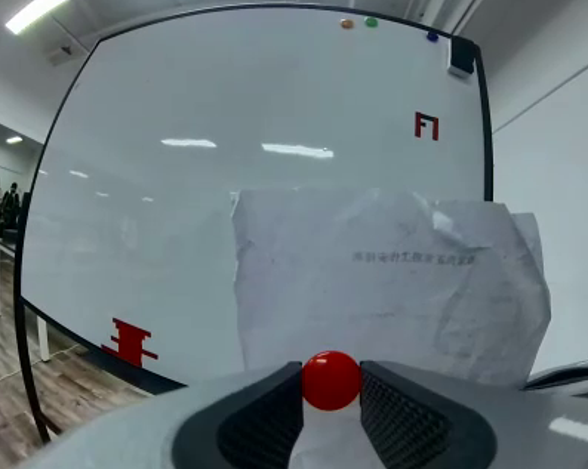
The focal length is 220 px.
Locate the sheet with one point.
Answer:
(408,287)

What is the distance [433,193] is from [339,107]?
9.18 inches

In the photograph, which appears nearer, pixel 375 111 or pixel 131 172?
pixel 375 111

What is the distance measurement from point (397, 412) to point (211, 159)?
44.3 cm

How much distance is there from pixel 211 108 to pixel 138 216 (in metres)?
0.254

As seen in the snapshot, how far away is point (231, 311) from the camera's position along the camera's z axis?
36.2cm

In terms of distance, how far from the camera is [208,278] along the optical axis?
0.375 metres

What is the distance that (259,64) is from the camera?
0.424 m

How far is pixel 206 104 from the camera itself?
16.74 inches

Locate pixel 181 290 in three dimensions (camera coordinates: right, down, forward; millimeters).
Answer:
(-203, 96, 380)

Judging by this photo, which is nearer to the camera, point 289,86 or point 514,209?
point 289,86

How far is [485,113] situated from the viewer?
0.350m

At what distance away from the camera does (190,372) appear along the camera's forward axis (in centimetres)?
36.1

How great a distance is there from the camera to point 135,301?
39.3 centimetres

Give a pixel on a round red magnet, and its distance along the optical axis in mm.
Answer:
(332, 382), 93 mm

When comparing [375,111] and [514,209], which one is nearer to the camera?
[375,111]

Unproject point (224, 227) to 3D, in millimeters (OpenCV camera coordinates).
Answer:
(-119, -13, 383)

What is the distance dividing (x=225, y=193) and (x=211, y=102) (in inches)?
8.08

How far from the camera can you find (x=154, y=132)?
43.5 cm
